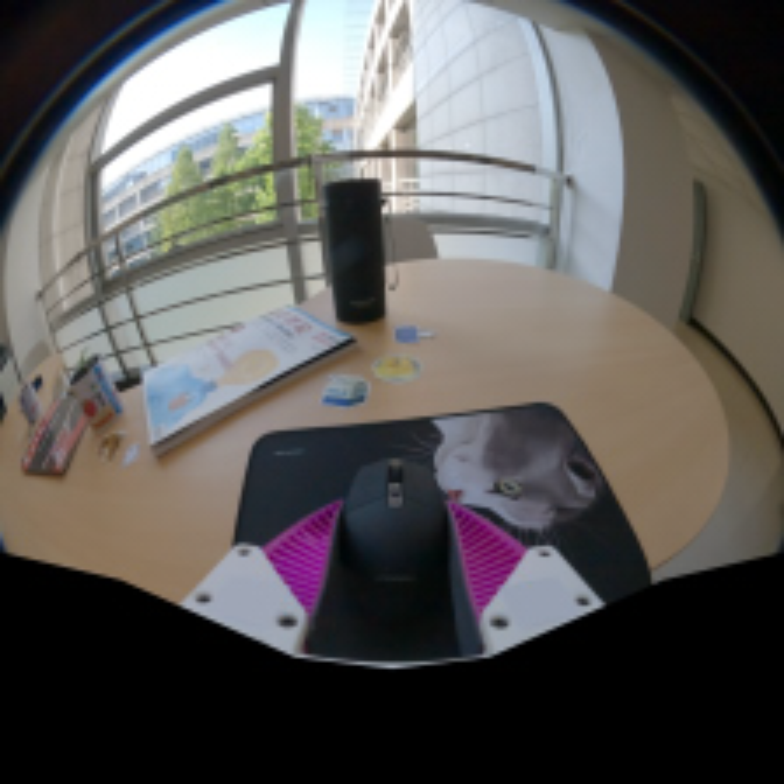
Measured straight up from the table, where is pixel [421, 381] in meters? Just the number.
0.000
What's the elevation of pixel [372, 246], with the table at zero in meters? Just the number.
0.115
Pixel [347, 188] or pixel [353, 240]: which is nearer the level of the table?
pixel [353, 240]
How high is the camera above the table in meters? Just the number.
0.196
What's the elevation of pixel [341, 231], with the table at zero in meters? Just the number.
0.140
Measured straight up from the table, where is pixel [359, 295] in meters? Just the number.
0.045
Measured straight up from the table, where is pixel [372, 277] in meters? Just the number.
0.070
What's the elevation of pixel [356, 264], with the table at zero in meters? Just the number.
0.091
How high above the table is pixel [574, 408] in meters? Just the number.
0.000
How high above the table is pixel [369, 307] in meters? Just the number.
0.025
